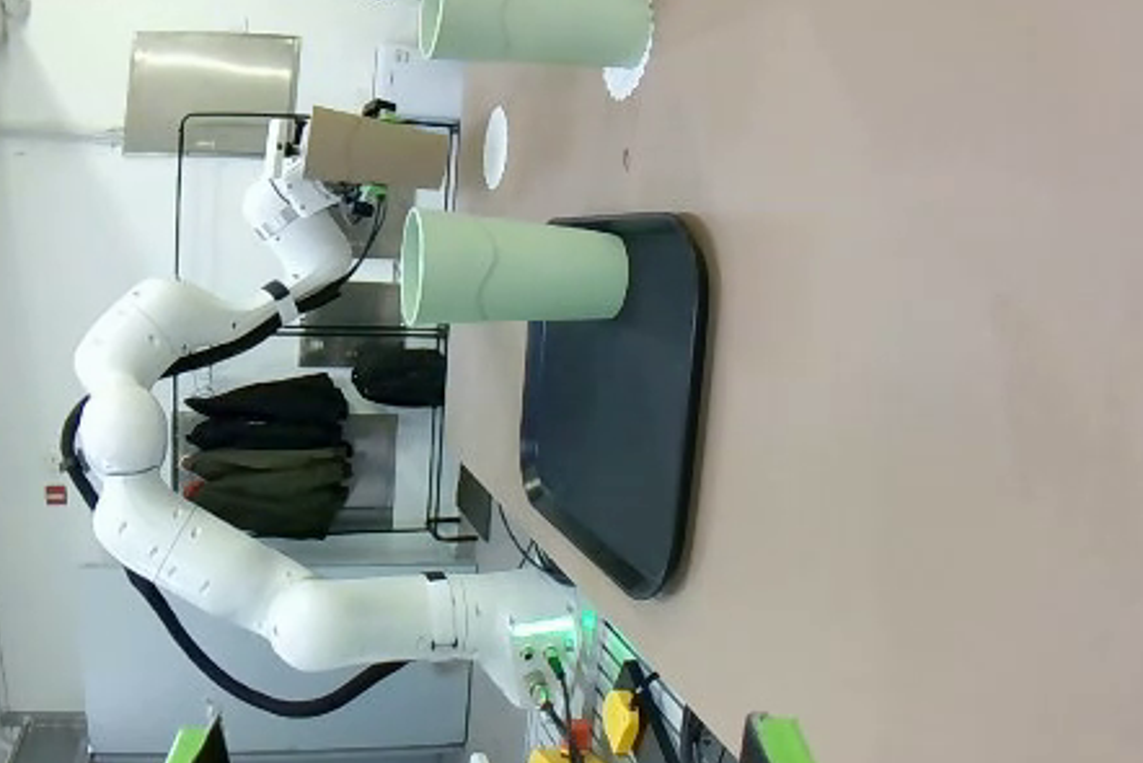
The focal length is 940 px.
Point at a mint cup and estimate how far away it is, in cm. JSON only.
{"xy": [471, 270], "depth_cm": 63.4}
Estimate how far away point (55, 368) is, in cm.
414.2
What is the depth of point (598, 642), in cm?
110.8
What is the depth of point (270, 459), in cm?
422.3
